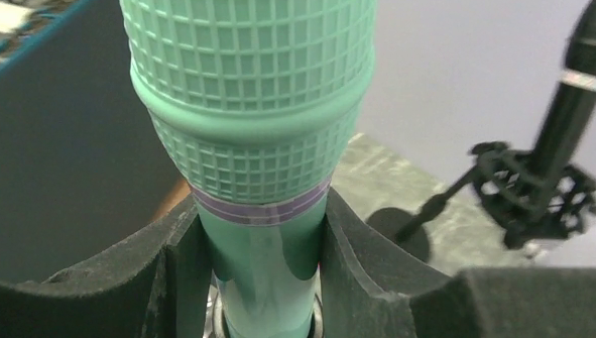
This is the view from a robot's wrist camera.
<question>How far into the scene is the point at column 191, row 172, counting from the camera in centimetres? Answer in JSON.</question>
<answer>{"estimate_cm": 8.6}</answer>
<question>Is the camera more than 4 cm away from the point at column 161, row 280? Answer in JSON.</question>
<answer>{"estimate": true}</answer>
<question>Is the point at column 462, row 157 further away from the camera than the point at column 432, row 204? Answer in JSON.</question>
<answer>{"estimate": true}</answer>
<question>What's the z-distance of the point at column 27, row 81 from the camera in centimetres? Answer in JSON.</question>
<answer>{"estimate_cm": 37.1}</answer>
